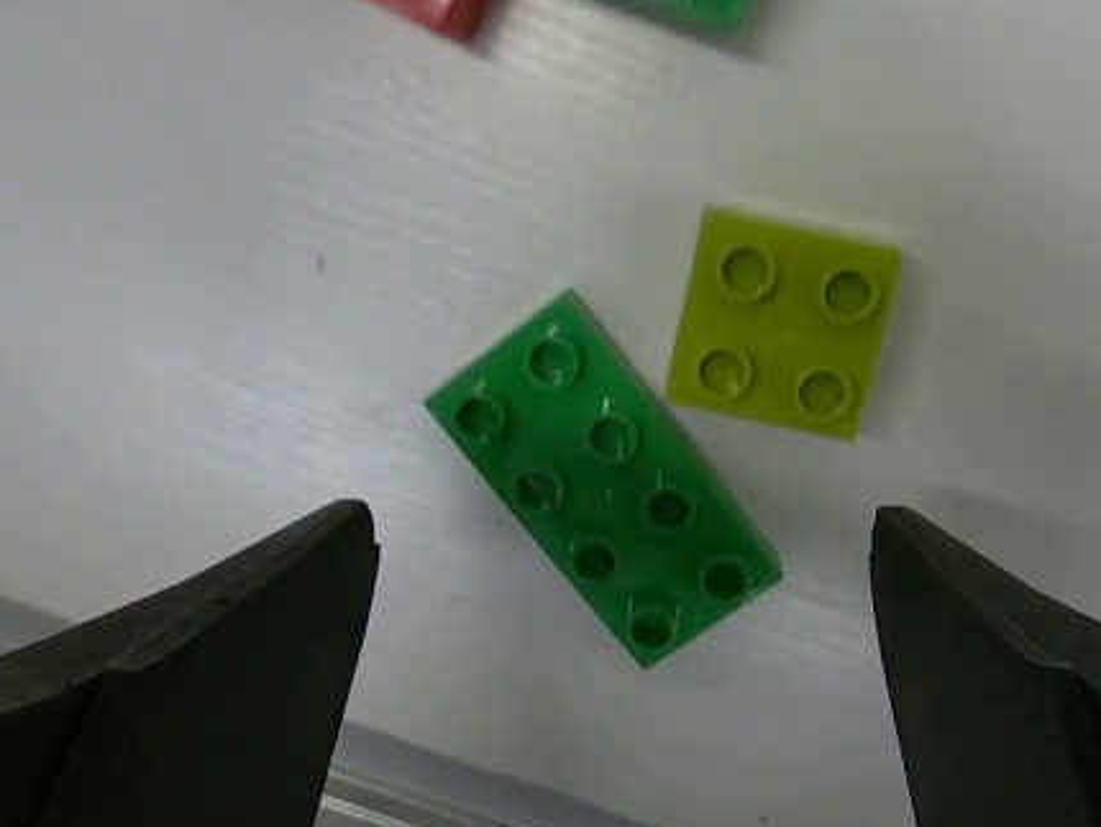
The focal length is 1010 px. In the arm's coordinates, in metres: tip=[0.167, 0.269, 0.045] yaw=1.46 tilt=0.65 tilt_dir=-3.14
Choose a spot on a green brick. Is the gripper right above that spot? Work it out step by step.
Green brick: at (551, 413)
Spot straight below the gripper: (638, 475)
Offset right in the image ≈ -0.015 m
Offset up in the image ≈ 0.010 m
Image right, in the arm's axes = (cos(yaw), sin(yaw)) = (cos(1.46), sin(1.46)) = (0.111, 0.994)
Image up, in the arm's axes = (-sin(yaw), cos(yaw)) = (-0.994, 0.111)
Move = offset right * image right + offset up * image up = -0.015 * (0.111, 0.994) + 0.010 * (-0.994, 0.111) = (-0.012, -0.014) m
New position = tip + move = (0.167, 0.269) + (-0.012, -0.014) = (0.155, 0.255) m
Length of the move = sqrt((-0.012)^2 + (-0.014)^2) = 0.018 m
Lined up (within 0.02 m)? 0.018 < 0.02, so yes
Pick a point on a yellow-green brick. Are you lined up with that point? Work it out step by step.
Yellow-green brick: at (779, 341)
Spot straight below the gripper: (638, 475)
Offset right in the image ≈ 0.023 m
Offset up in the image ≈ 0.026 m
Image right, in the arm's axes = (cos(yaw), sin(yaw)) = (cos(1.46), sin(1.46)) = (0.111, 0.994)
Image up, in the arm's axes = (-sin(yaw), cos(yaw)) = (-0.994, 0.111)
Move = offset right * image right + offset up * image up = 0.023 * (0.111, 0.994) + 0.026 * (-0.994, 0.111) = (-0.023, 0.026) m
New position = tip + move = (0.167, 0.269) + (-0.023, 0.026) = (0.144, 0.295) m
Length of the move = sqrt((-0.023)^2 + 0.026^2) = 0.035 m
Lined up (within 0.02 m)? 0.035 >= 0.02, so no
